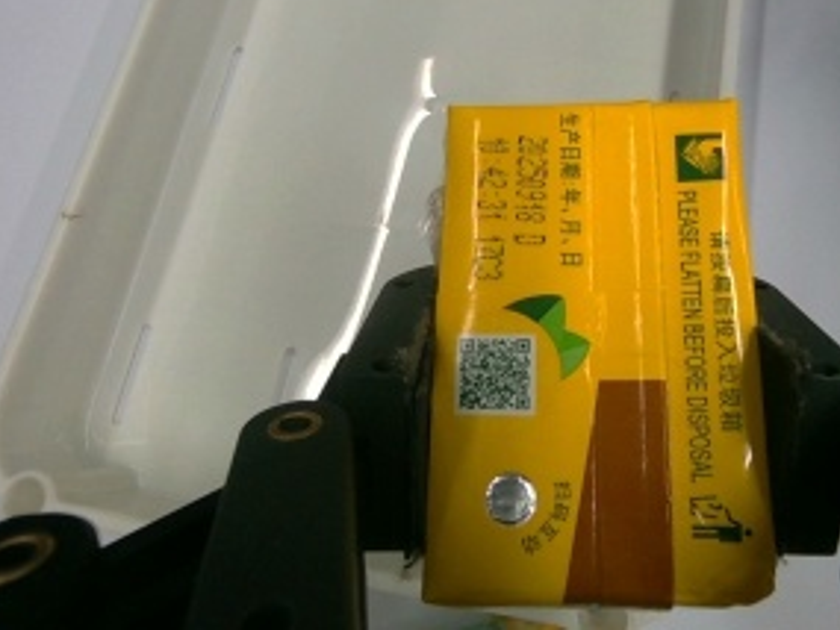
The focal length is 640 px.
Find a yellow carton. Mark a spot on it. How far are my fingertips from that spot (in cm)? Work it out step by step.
Where the fingertips would meet: at (577, 313), depth ≈ 11.2 cm
Yellow carton: at (599, 504), depth ≈ 7.9 cm
Ahead = object depth − fingertip depth = 7.9 − 11.2 = -3.3 cm
Right of the fingertips ≈ 0.0 cm
Down from the fingertips ≈ 2.2 cm
Total distance = √(ahead² + right² + down²) = √((-3.3)² + 0.0² + 2.2²) = 4.0 cm
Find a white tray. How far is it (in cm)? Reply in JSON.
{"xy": [322, 30], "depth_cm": 25.9}
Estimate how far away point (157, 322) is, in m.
0.23
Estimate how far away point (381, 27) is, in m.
0.26
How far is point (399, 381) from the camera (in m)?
0.07
